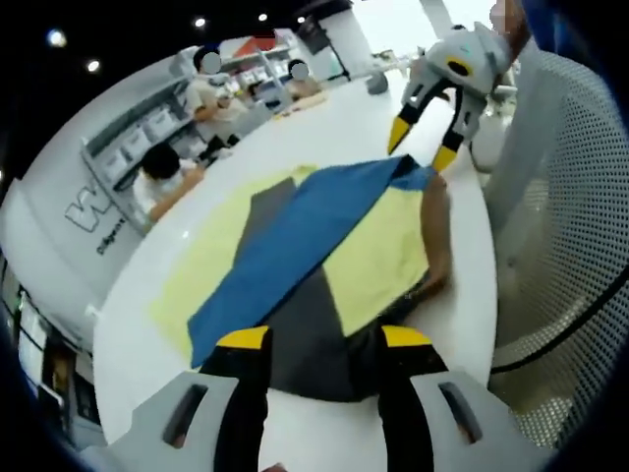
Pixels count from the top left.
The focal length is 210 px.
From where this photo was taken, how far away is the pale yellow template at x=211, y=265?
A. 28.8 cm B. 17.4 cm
A
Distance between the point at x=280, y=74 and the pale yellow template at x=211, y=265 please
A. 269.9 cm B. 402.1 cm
B
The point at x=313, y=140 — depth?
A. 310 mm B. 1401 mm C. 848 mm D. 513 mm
D
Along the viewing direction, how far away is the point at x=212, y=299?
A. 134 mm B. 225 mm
B
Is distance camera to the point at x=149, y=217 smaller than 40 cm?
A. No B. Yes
A
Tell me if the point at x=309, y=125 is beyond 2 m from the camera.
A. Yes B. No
B
